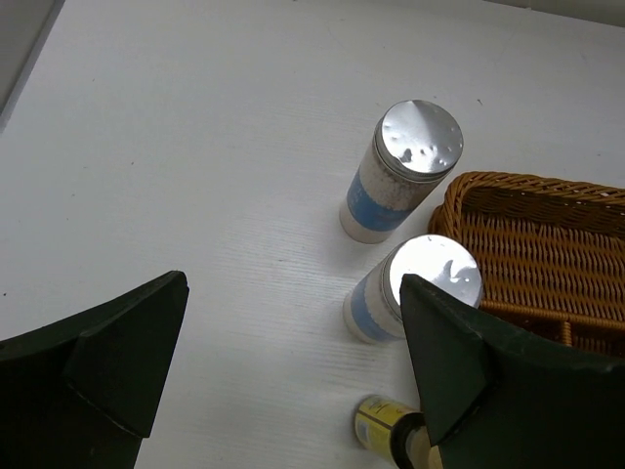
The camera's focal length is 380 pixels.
i need the depth for the point at [511, 399]
[mm]

68

Could you check if the point at [216, 261] is closer to the camera than 200 mm?

No

How far does the point at [171, 189] lie from the point of view of this shot in mm?

386

